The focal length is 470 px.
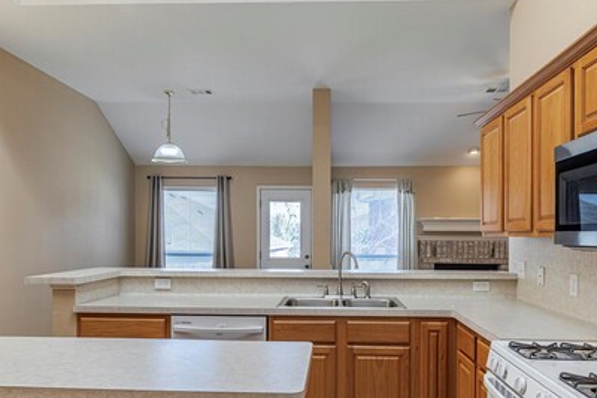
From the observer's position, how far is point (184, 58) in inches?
167

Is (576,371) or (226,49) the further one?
(226,49)

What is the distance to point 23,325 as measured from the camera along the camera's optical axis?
13.0ft

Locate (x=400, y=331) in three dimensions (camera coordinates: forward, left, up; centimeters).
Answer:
(275, -60, -79)

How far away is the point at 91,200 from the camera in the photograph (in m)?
5.73

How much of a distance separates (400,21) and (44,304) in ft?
13.0

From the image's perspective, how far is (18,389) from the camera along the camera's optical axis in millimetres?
1105

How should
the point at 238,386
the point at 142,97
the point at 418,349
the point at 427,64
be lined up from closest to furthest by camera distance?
the point at 238,386 < the point at 418,349 < the point at 427,64 < the point at 142,97

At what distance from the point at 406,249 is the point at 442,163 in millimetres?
1490

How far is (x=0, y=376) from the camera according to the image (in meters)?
1.18

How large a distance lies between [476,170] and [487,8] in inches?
190

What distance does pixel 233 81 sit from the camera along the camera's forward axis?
4.91m

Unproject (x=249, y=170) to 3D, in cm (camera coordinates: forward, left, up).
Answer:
(777, 81, 44)

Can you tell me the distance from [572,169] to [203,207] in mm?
6390

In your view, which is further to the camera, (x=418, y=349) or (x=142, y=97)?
(x=142, y=97)

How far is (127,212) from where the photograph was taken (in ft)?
23.6

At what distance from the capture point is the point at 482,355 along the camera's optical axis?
2241mm

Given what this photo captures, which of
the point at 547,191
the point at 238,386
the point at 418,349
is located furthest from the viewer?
the point at 418,349

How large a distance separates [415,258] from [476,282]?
4446 mm

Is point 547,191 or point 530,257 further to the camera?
point 530,257

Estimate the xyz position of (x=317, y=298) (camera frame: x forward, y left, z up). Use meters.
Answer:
(3.22, -0.13, -0.70)

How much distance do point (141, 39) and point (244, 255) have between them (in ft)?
14.7

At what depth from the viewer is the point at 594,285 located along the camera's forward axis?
2.32 metres
